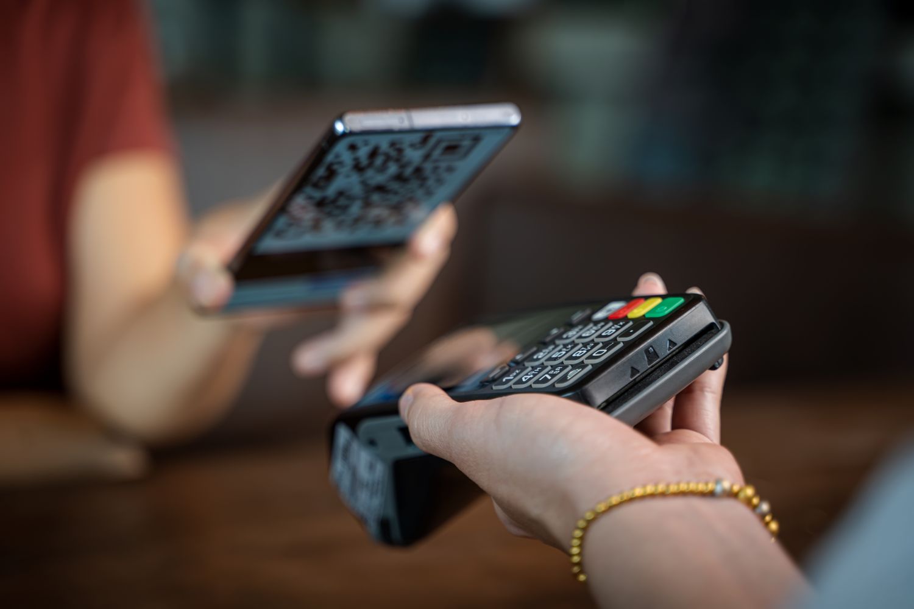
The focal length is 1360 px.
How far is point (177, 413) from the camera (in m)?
0.768
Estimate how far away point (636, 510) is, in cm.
39.4
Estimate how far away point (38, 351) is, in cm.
86.8
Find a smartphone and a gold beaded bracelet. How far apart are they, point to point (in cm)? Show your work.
Smartphone: at (362, 199), depth ≈ 58.7 cm
Gold beaded bracelet: at (669, 489), depth ≈ 39.9 cm
Gap in the image plane ≈ 14.4 cm
Depth gap = 58.7 − 39.9 = 18.8 cm
Straight-line distance = √(gap in the image plane² + depth gap²) = √(14.4² + 18.8²) = 23.7 cm
